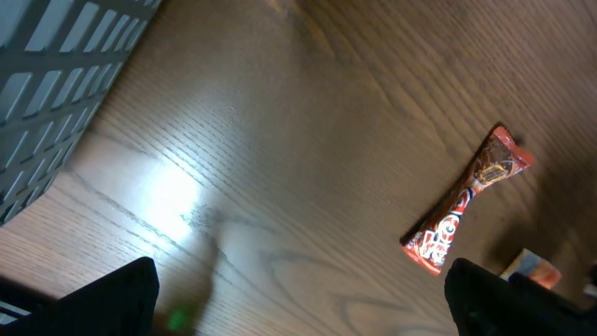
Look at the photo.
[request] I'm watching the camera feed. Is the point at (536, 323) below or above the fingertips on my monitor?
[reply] Below.
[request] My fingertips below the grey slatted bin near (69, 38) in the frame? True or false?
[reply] True.
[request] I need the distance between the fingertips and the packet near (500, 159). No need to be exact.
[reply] 0.32 m.
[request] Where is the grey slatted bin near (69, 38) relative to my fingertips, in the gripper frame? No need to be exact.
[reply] Left by 0.12 m; up by 0.06 m; forward by 0.09 m.
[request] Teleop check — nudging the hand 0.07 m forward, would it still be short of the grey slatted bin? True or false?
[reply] True.
